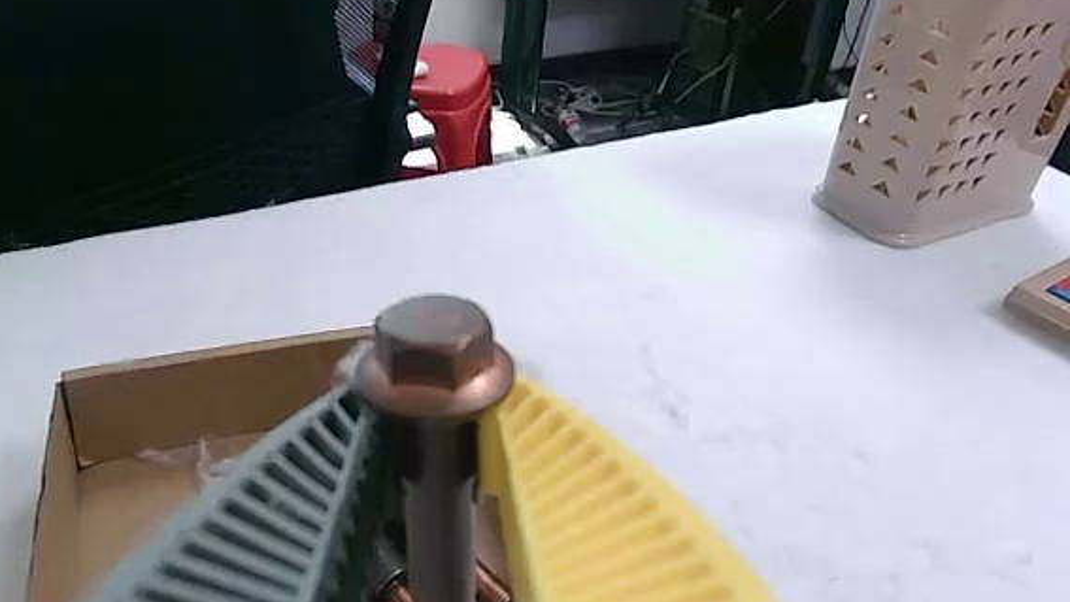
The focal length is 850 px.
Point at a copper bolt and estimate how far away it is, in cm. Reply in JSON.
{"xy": [434, 499], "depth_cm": 12.2}
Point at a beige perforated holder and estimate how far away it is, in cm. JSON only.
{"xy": [950, 82], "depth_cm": 43.5}
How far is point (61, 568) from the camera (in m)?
0.270
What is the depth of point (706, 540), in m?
0.091
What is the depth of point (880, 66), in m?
0.468
